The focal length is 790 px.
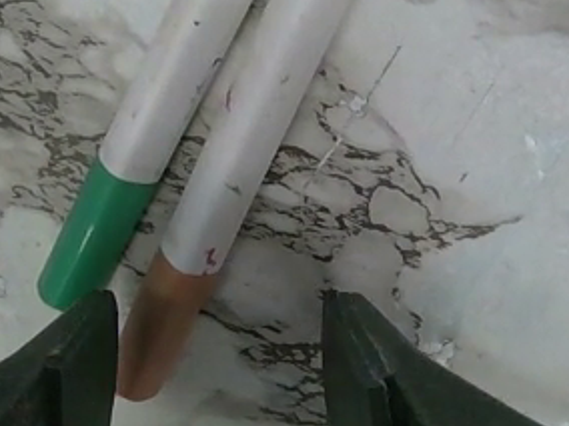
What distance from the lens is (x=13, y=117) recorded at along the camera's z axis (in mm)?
153

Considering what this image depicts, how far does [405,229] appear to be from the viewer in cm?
15.5

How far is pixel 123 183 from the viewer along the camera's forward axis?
0.144m

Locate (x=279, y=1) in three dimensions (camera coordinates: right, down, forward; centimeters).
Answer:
(-0.1, -3.7, 13.9)

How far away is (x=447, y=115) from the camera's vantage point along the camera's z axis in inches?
5.85

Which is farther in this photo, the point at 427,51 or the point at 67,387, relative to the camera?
the point at 427,51

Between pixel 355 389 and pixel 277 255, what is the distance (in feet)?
0.193

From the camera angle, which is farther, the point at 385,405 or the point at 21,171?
the point at 21,171

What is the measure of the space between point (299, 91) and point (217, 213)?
2.7 centimetres

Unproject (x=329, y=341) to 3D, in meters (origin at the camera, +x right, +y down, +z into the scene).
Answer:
(0.008, 0.022, 0.135)

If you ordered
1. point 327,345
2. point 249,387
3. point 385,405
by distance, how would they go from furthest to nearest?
1. point 249,387
2. point 327,345
3. point 385,405

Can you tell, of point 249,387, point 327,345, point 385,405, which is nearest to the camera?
point 385,405

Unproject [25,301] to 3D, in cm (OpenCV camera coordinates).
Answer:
(-5.4, 1.8, 16.3)

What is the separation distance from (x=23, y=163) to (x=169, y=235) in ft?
0.109

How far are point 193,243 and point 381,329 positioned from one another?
0.043 m

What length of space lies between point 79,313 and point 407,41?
0.076m

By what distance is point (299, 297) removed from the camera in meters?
0.160

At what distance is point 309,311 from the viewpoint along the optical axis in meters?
0.160

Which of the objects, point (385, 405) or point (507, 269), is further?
point (507, 269)

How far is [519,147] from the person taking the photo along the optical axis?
0.491 feet

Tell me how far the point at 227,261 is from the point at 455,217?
0.046m

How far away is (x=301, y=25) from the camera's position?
0.140 metres

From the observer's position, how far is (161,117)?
0.143 meters
